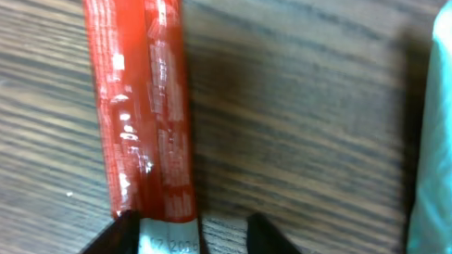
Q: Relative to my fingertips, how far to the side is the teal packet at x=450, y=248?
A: Close to 6.7 cm right.
